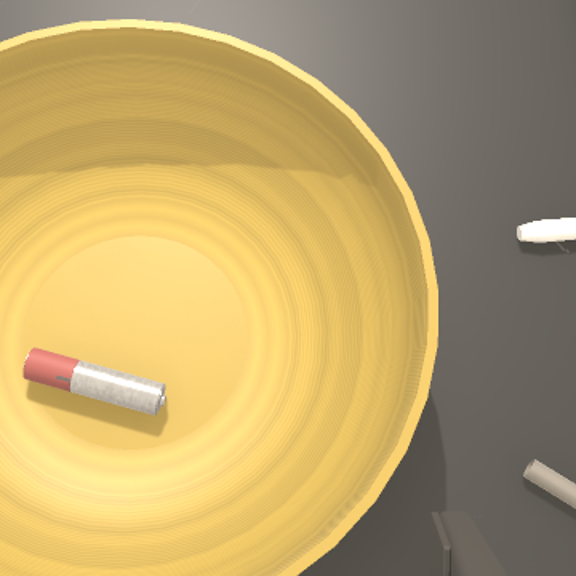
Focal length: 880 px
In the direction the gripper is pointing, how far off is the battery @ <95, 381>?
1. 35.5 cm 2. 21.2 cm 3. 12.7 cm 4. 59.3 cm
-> 3
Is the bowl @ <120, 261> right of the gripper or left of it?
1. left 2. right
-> 1
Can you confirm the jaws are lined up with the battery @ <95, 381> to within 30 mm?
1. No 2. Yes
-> 1
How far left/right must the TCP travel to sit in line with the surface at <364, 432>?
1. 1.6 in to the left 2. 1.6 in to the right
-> 2
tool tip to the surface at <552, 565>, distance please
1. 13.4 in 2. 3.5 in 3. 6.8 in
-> 3
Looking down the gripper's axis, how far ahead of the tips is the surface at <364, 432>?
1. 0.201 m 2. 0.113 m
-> 2
